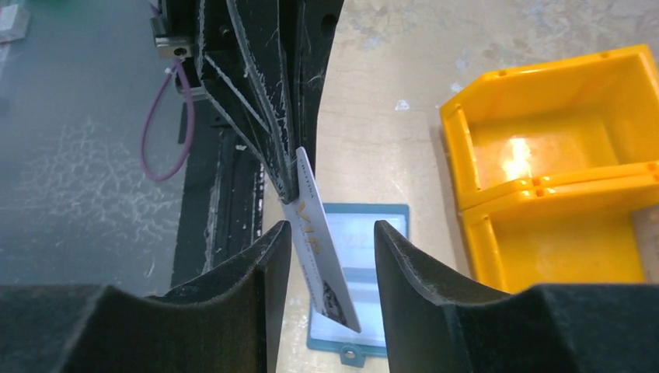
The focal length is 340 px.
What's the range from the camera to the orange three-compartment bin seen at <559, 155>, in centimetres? Depth: 35.9 centimetres.
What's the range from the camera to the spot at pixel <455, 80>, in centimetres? Depth: 41.4 centimetres.
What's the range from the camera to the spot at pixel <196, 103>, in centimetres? Depth: 47.7 centimetres.
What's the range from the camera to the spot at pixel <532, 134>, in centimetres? Depth: 37.2 centimetres.
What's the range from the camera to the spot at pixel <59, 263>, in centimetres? Depth: 44.3 centimetres.
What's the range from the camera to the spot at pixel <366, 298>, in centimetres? Depth: 35.0 centimetres.
